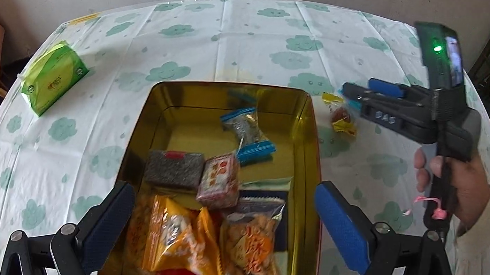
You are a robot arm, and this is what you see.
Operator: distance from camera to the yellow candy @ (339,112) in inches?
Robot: ~9.0 inches
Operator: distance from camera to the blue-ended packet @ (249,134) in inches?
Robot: ~8.7 inches
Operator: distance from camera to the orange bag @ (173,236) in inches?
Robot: ~5.8 inches
